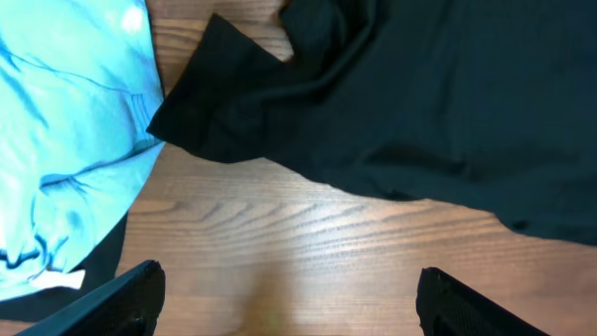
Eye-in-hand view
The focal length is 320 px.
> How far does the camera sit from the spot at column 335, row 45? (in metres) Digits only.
0.241
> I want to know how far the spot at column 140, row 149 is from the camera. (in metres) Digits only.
0.277
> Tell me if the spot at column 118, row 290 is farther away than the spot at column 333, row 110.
Nope.
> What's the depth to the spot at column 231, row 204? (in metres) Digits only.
0.313
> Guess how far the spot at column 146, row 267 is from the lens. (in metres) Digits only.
0.086
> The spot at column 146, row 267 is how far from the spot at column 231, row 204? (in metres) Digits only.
0.228
